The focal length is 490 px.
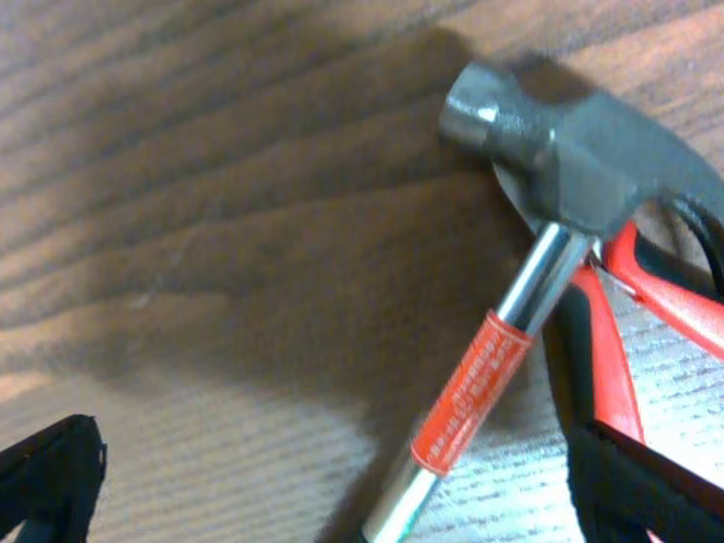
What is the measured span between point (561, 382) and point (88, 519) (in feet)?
0.333

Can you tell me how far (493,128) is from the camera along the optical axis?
0.310 feet

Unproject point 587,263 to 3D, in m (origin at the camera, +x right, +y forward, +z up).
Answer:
(0.047, 0.104, 0.002)

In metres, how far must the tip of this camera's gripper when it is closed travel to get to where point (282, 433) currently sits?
0.033

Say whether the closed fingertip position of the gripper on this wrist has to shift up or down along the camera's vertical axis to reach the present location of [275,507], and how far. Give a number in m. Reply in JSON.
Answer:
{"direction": "down", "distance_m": 0.028}

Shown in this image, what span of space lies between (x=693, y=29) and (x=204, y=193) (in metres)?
0.110

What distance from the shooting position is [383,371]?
11.8cm

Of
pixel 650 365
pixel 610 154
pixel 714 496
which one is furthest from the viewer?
pixel 650 365

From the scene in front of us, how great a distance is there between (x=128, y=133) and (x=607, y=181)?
4.24 inches

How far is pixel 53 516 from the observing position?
0.079 metres

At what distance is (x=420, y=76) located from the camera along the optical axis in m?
0.108

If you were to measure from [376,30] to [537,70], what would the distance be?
36 millimetres

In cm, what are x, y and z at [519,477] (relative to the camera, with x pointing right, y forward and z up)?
(3.7, 11.7, -4.9)

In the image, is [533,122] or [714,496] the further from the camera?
[533,122]

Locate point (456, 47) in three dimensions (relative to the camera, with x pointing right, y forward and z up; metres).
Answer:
(0.020, 0.107, 0.048)

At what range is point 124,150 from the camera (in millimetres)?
120

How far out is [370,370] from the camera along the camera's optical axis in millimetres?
118

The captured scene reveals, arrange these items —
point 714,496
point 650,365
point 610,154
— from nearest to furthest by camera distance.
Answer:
point 714,496 → point 610,154 → point 650,365

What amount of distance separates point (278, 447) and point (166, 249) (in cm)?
5.8

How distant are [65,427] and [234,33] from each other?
91mm

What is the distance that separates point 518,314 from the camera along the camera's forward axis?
9.5cm

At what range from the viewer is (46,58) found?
119mm

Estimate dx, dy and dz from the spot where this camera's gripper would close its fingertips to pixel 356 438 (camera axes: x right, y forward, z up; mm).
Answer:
(4, 26, -7)

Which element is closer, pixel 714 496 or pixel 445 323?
pixel 714 496

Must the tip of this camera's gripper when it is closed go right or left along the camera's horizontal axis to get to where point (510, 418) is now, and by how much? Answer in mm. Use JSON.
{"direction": "right", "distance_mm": 40}

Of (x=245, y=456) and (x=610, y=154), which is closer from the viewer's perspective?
(x=610, y=154)

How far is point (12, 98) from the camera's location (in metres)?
0.122
